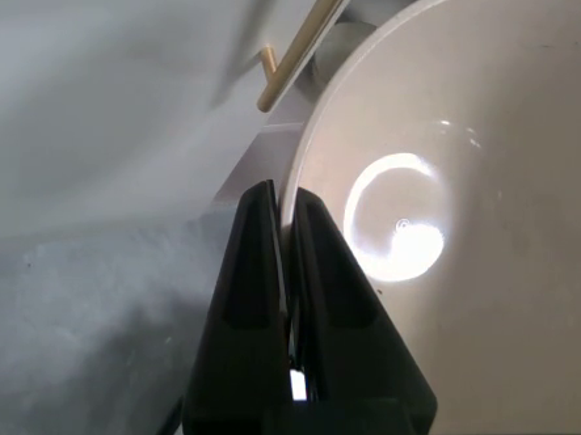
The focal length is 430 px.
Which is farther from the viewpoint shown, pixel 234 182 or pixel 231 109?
pixel 234 182

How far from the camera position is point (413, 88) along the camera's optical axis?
5.92 inches

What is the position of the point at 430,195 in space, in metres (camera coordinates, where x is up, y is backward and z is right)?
(0.009, -0.177, 0.055)

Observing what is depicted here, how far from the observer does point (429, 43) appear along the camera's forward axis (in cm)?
13.3

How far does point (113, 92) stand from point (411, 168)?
7.74 inches

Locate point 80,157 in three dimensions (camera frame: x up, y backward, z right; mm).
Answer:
(50, -344, -176)

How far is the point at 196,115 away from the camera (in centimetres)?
33.8

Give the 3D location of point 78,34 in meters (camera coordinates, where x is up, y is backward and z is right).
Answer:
(0.094, -0.209, -0.108)

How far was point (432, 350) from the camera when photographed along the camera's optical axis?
0.170 m

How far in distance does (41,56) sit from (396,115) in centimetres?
18.5

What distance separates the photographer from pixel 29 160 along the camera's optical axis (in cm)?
31.9

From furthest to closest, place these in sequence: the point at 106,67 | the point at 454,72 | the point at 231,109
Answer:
the point at 231,109 > the point at 106,67 > the point at 454,72

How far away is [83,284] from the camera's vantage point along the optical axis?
0.698 metres

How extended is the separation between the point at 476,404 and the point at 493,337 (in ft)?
0.088

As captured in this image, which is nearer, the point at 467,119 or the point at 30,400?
the point at 467,119

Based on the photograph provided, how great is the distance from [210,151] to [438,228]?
0.293 meters

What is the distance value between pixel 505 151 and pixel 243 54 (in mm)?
171

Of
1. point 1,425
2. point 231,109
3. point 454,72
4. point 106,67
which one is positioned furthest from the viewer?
point 1,425

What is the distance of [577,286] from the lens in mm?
167

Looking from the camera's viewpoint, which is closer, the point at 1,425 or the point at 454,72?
the point at 454,72

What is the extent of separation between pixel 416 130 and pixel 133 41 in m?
0.159

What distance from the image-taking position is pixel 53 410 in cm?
64.5

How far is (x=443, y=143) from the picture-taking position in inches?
6.78
